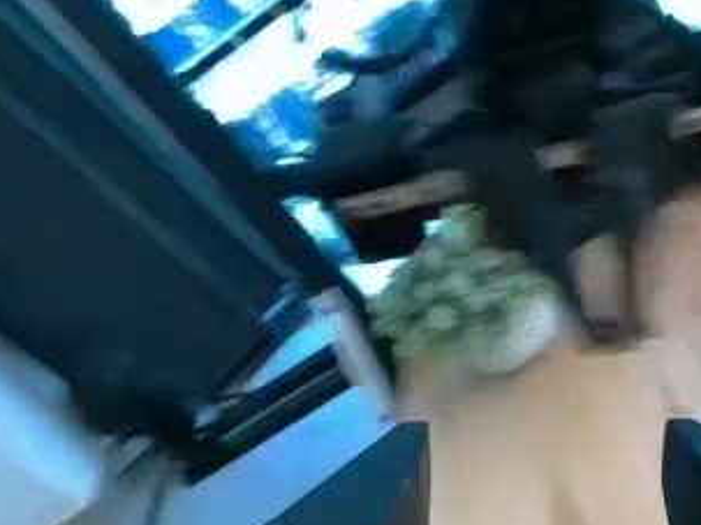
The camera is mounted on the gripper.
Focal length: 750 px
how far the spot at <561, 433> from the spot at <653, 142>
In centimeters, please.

35.1

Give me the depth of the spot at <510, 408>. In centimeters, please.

61.2

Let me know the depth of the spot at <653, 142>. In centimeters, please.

24.9

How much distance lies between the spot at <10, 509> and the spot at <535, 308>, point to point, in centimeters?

307.3

